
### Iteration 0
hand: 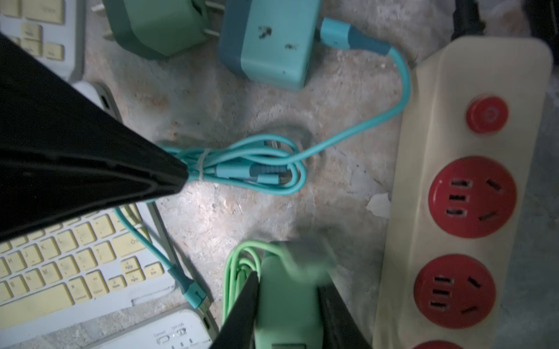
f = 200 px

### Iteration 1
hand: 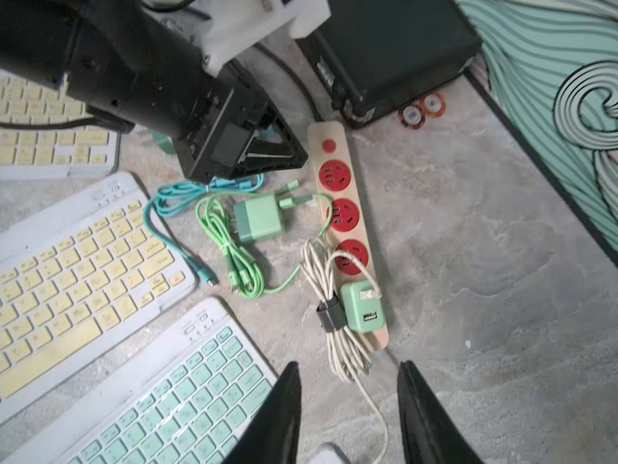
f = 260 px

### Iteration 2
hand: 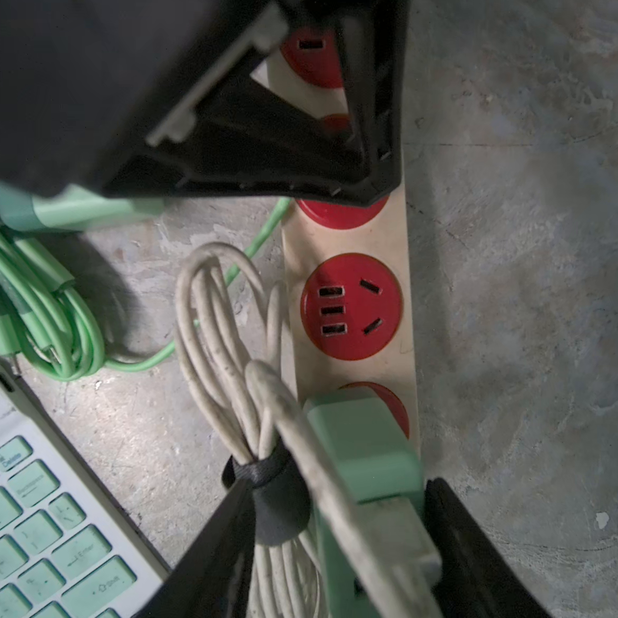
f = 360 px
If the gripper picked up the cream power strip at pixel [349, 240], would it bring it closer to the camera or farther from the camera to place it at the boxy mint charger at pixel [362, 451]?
closer

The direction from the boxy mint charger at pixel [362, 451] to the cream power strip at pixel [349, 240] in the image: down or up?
up

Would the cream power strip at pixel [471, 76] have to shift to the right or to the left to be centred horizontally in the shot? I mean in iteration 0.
left

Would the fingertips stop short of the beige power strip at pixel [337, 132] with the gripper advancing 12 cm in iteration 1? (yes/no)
yes

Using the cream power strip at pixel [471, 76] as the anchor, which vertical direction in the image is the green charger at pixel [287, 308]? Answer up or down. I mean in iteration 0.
down

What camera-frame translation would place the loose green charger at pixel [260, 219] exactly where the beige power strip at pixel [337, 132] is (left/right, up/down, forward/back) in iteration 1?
right: 8.2 cm, up: 10.0 cm, forward: 3.9 cm

